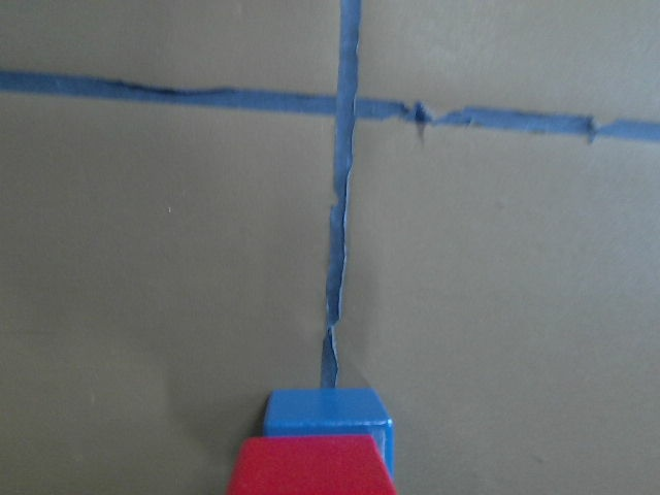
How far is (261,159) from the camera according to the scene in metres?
0.227

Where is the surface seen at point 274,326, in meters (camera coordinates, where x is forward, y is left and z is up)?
(0.227, 0.026, -0.036)

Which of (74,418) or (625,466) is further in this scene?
(625,466)

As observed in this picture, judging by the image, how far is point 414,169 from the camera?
9.17 inches

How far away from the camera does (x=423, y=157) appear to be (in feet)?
0.765

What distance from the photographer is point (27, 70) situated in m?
0.220

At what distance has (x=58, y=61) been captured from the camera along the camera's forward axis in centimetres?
22.1

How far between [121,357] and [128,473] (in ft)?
0.177

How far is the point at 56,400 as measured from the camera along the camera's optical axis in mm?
219

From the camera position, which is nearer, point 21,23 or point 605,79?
point 21,23

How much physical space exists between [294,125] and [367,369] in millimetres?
122

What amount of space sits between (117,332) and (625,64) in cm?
28.1

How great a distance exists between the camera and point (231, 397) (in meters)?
0.225

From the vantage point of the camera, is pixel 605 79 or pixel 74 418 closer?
pixel 74 418

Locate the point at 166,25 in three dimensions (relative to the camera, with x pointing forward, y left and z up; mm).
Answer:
(225, 77, 106)

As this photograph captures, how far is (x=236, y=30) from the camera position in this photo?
22.7 cm

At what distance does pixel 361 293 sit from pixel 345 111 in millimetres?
88

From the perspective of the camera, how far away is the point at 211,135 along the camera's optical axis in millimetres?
226

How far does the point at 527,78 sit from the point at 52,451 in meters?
0.287

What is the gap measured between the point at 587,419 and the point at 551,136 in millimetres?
142

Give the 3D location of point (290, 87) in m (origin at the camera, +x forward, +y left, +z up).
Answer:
(0.229, 0.019, 0.078)
